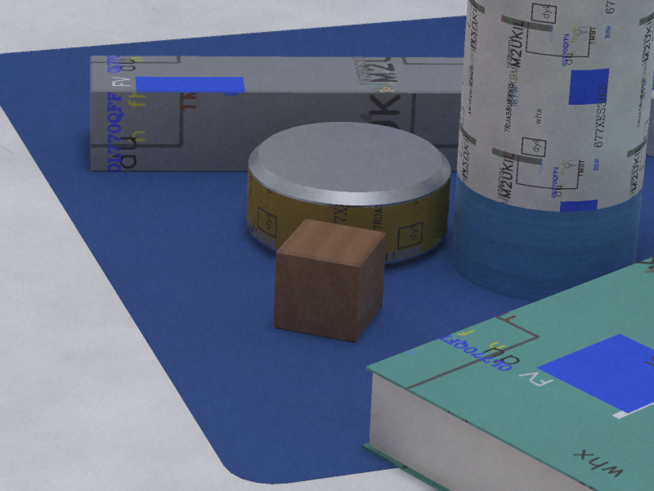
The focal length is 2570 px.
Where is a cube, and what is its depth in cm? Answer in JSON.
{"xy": [329, 280], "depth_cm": 98.7}
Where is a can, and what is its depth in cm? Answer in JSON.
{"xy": [351, 186], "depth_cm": 104.7}
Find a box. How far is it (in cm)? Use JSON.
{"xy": [257, 105], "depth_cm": 113.3}
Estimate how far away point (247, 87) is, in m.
1.134
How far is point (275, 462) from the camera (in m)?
0.907
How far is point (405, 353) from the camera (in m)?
0.916
